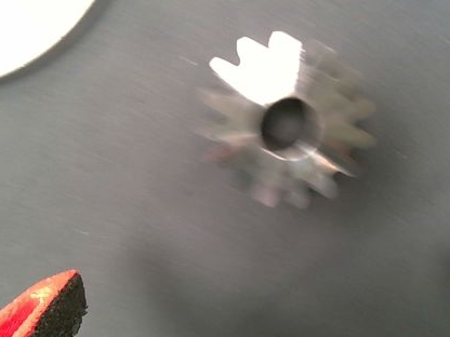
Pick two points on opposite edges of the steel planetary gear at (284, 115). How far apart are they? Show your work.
Physical span ≈ 4.9 cm
Endpoints: (220, 58), (352, 175)
Apparent span = √((352 − 220)² + (175 − 58)²) = 176 px
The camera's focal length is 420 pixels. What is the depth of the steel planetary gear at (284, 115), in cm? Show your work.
Distance from the camera = focal length × physical span / apparent span = 420 × 4.9 / 176 = 11.7 cm
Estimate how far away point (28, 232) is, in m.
0.130
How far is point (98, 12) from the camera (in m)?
0.115
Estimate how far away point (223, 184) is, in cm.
12.2
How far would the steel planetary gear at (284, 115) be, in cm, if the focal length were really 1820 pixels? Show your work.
Distance from the camera = focal length × physical span / apparent span = 1820 × 4.9 / 176 = 50.7 cm
